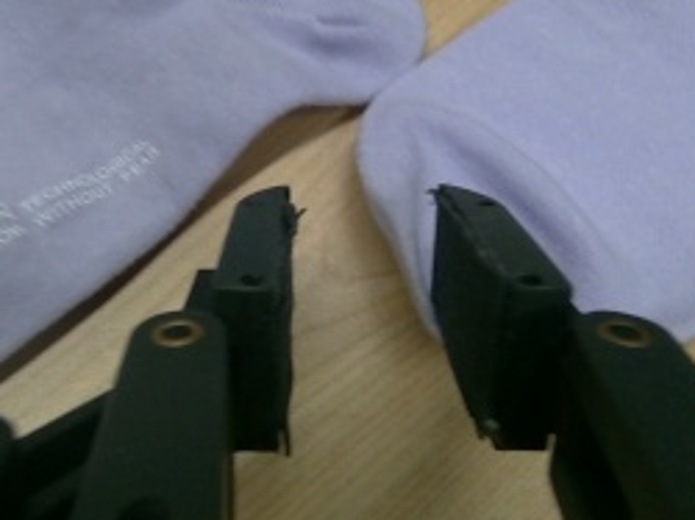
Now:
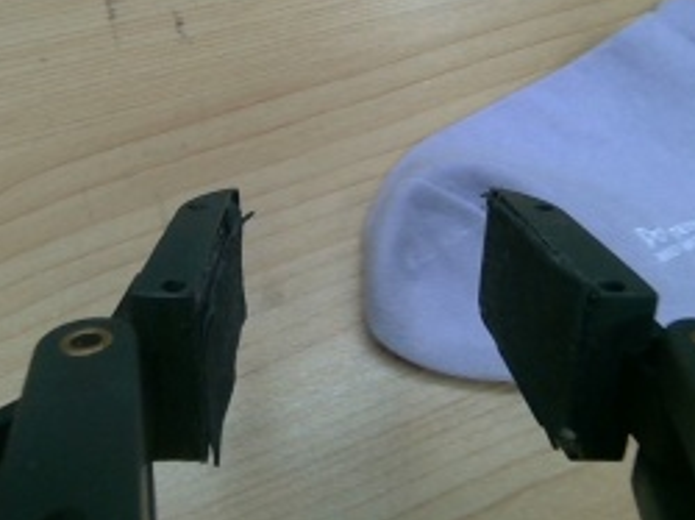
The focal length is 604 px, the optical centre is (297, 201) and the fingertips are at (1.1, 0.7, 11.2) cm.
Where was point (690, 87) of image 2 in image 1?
[80, 2]
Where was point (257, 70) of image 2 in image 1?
out of view
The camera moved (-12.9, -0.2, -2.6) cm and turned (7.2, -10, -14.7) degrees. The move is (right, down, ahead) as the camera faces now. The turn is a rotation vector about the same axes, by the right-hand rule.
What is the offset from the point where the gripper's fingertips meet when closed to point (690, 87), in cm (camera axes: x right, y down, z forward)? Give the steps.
Same point in image 1: (80, 2)
Lens distortion: small
Corrected for the turn = (80, 2) rotated by (-7.2, 10, 14.7) degrees = (241, 57)
Disparity in x = 241 - 690 = -449 px
Pixels from centre = 241 - 297 = -56 px
Depth = (focal length × move right - pixels from centre × move ahead) / disparity = (604 × (-12.9) - (-56) × (-2.6)) / (-449) = (-7791.6 - 145.6) / (-449) = -7937.2 / (-449) = 17.7 cm
Right of the camera ≈ 11.7 cm
Down from the camera ≈ -3.4 cm
From the fingertips = (right, down, depth) - fingertips = (11.7, -3.4, 17.7) - (1.1, 0.7, 11.2) = (10.6, -4.1, 6.5) cm
Between the fingers? no
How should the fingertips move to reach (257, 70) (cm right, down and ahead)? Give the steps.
Same point in image 1: out of view, so can't triangulate
Estimated depth ≈ 18.6 cm
Right of the camera = (x - centre x) × depth / focal length = (257 - 297) × 18.6 / 604 = -1.2 cm
Down from the camera = (y - centre y) × depth / focal length = (70 - 201) × 18.6 / 604 = -4.0 cm
From the fingertips = (right, down, depth) - fingertips = (-1.2, -4.0, 18.6) - (1.1, 0.7, 11.2) = (-2.3, -4.7, 7.4) cm
Between the fingers? no
